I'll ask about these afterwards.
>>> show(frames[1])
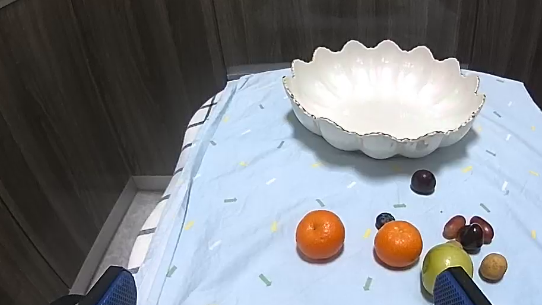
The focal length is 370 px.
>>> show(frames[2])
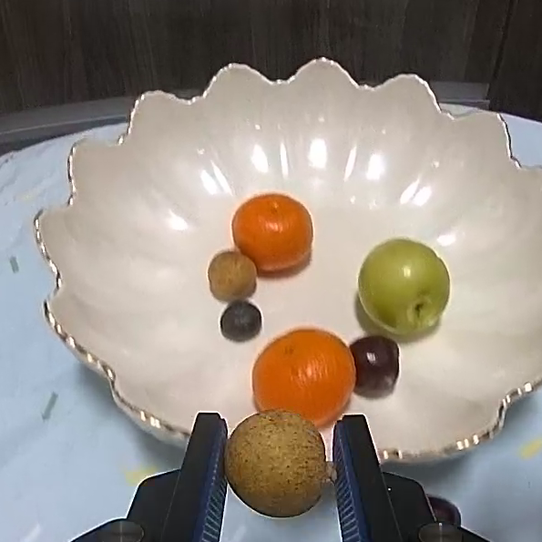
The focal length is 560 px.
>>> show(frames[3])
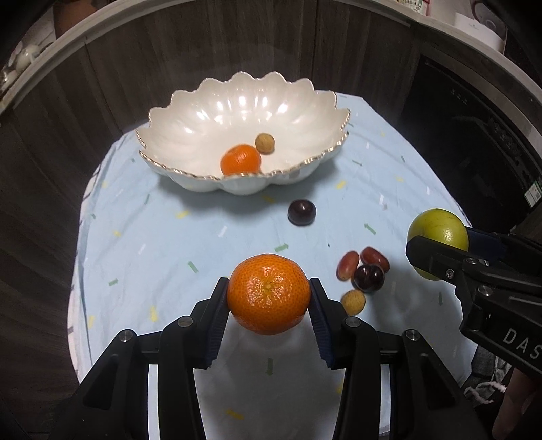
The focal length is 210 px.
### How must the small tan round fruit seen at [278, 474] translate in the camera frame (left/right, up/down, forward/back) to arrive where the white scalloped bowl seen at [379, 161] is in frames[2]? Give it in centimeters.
6.7 right; 12.1 up; 25.9 forward

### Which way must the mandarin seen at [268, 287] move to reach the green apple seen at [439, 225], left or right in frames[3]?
right

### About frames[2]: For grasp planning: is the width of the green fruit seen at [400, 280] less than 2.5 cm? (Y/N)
N

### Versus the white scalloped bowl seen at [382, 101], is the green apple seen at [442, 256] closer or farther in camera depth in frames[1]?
closer

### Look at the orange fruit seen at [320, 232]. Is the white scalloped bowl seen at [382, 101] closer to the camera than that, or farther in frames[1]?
farther

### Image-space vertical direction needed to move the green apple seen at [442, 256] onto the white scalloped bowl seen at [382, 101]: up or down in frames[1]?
up

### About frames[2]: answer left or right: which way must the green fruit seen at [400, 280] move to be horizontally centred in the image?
left

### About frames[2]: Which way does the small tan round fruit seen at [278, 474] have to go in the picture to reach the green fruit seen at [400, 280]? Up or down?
up

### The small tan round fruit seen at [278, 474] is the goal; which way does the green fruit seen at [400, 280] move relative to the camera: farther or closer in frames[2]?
closer

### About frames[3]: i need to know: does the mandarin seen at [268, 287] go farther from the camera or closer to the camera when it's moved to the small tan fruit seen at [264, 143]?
farther

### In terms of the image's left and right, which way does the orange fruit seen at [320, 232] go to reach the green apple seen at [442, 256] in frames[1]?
right

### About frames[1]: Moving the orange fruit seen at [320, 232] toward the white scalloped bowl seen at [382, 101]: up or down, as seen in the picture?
up

